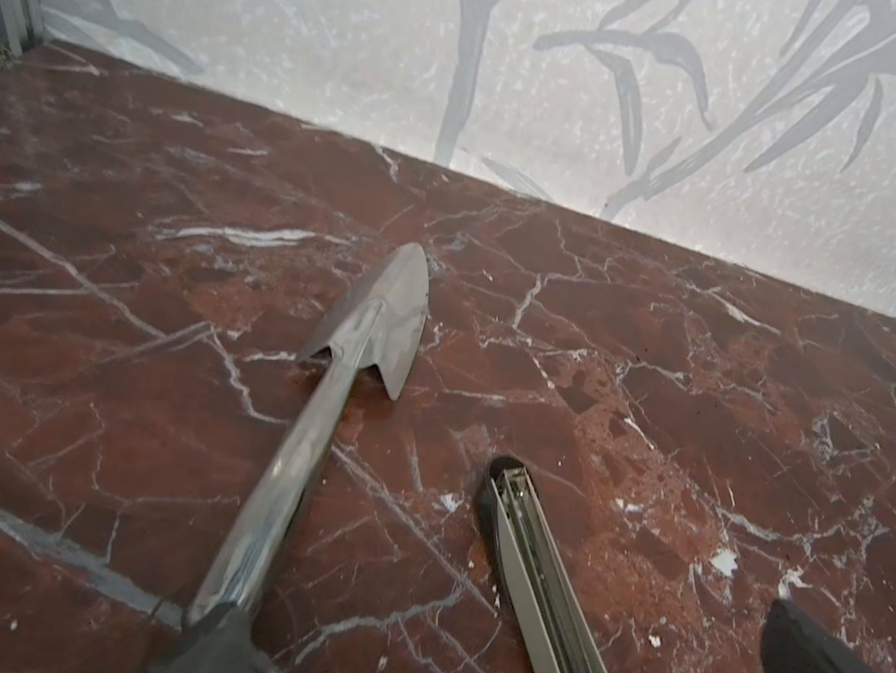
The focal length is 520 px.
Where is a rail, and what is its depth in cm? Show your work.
Position in the image: (554, 620)
Edges: (526, 649), (587, 625)
Span in pixels = √((587 − 526)² + (649 − 625)²) = 66 px
Real span ≈ 2.9 cm
Distance from the camera = focal length × real span ÷ span in pixels = 520 × 2.9 ÷ 66 = 22.8 cm
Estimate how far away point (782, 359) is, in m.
0.513
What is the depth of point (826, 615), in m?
0.316
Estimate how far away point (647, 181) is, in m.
0.605
